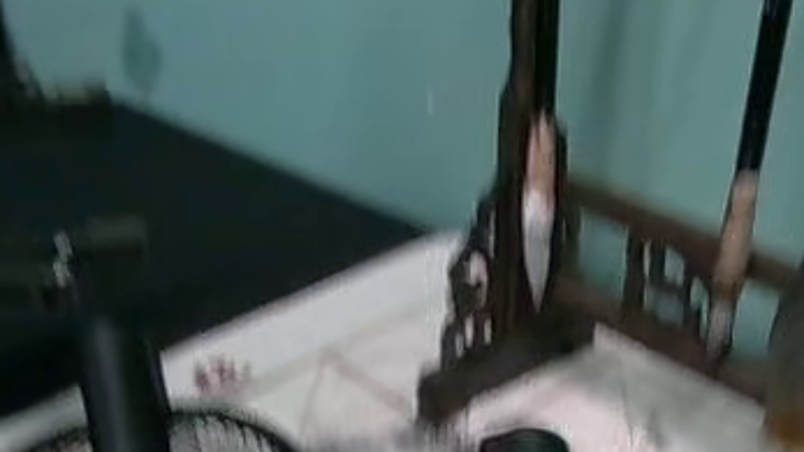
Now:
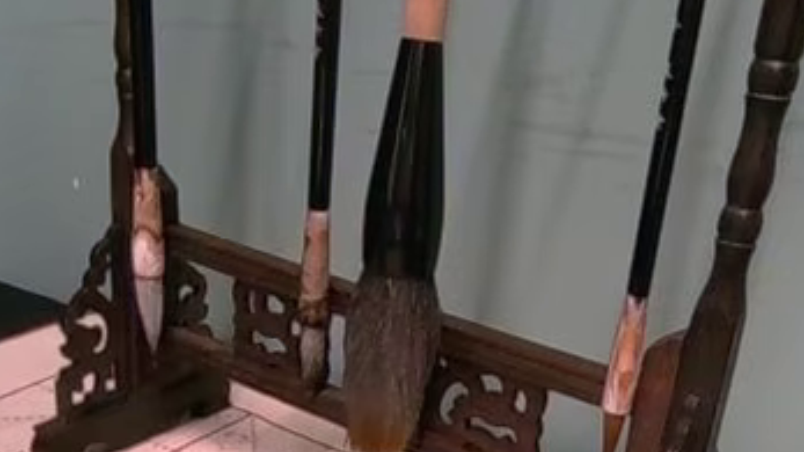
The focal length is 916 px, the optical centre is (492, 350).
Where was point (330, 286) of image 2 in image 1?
[750, 258]
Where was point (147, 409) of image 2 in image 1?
[518, 349]
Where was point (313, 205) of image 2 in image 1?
[743, 165]
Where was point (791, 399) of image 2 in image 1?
out of view
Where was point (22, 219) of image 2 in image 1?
[378, 136]
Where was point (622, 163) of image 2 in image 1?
out of view
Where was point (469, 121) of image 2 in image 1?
out of view
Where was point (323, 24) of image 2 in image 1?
out of view
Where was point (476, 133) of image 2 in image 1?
out of view
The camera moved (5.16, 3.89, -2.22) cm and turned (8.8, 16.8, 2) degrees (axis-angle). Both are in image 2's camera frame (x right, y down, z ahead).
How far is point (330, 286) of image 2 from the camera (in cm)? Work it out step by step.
Match in image 1: (750, 258)
Lens distortion: small
With the camera's turn undone = (750, 258) rotated by (-8.8, -16.8, -2) degrees = (473, 397)
Shift in x = 473 - 330 = 143 px
Pixels from centre = 473 - 492 = -19 px
Depth = (focal length * move right - pixels from centre * move ahead) / shift = (916 * 5.16 - (-19) * (-2.22)) / 143 = (4726.56 - 42.18) / 143 = 4684.38 / 143 = 32.8 cm
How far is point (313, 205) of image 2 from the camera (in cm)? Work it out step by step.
Match in image 1: (743, 165)
Lens distortion: small
With the camera's turn undone = (743, 165) rotated by (-8.8, -16.8, -2) degrees = (462, 309)
Shift in x = 462 - 313 = 149 px
Pixels from centre = 462 - 492 = -30 px
Depth = (focal length * move right - pixels from centre * move ahead) / shift = (916 * 5.16 - (-30) * (-2.22)) / 149 = (4726.56 - 66.6) / 149 = 4659.96 / 149 = 31.3 cm
